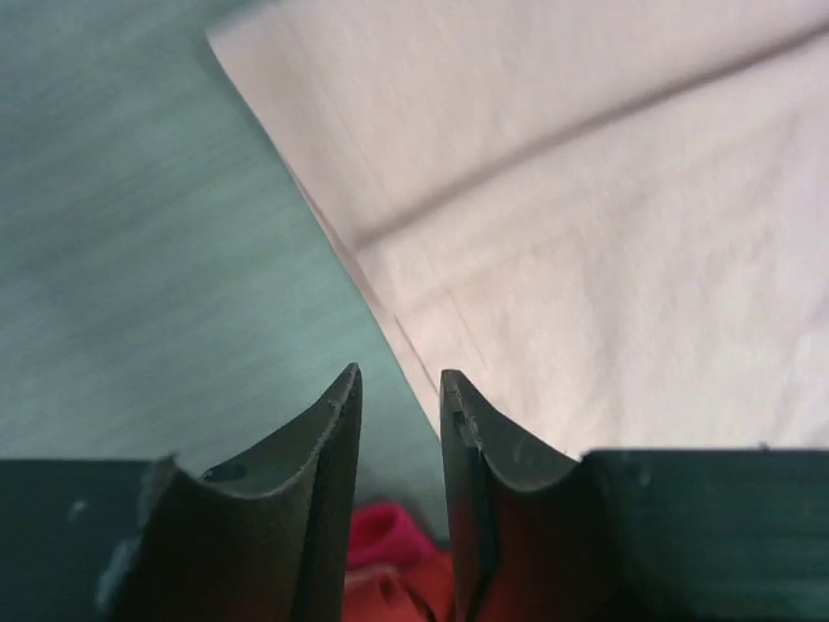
> Suppose a robot must pull the cloth near <565, 195>, not push it, so it lines up with the image centre. Which side of the cloth near <565, 195> should the gripper hold, right or left?
left
> If I add a logo on one half, which half keeps it off the part of the cloth near <565, 195>, right or left?
left
